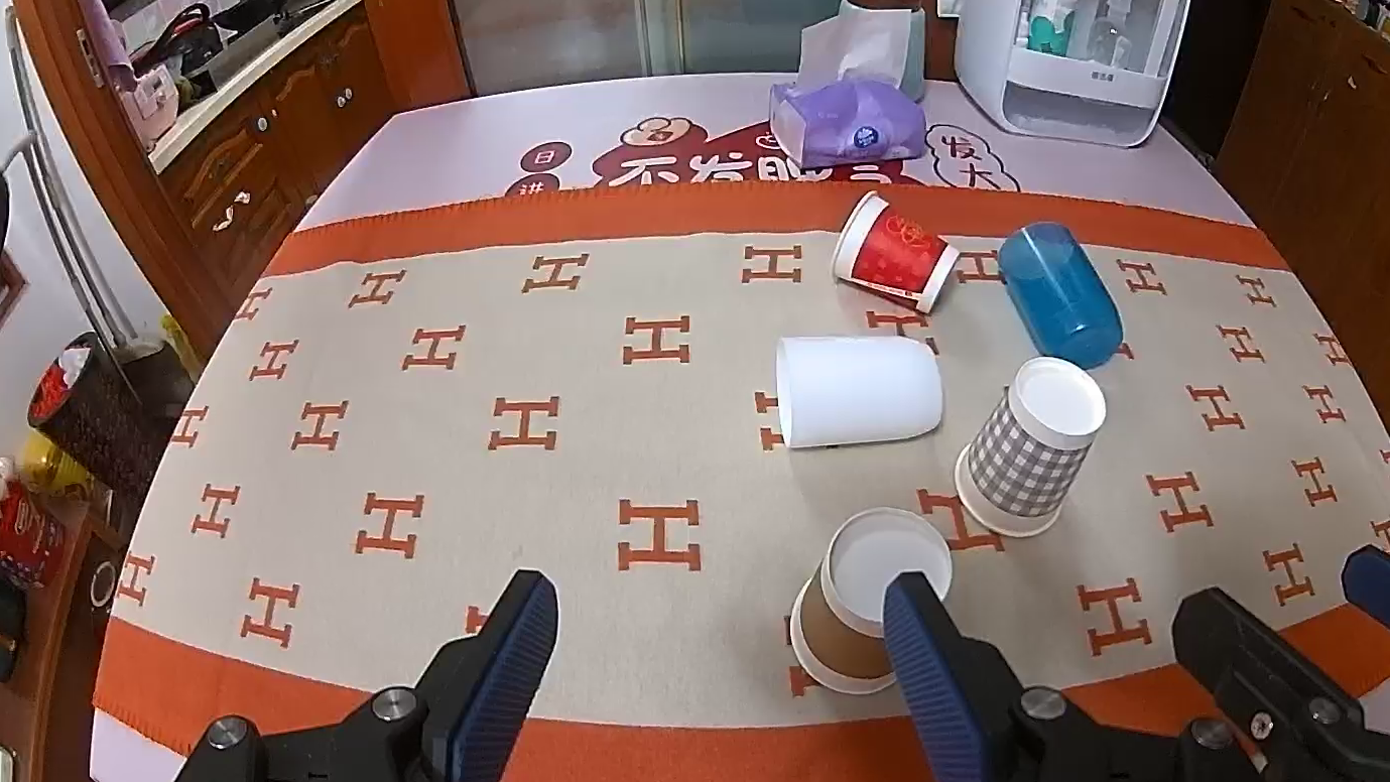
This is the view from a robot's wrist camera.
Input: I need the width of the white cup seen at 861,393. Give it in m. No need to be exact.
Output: 0.06 m
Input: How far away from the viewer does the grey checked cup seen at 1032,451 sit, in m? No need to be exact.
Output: 0.29 m
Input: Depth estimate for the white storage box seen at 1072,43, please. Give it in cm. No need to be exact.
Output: 55 cm
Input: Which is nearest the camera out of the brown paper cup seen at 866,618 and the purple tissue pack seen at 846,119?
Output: the brown paper cup
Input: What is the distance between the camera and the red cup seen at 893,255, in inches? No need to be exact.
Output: 16 in
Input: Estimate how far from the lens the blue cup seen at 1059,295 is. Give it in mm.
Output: 395 mm
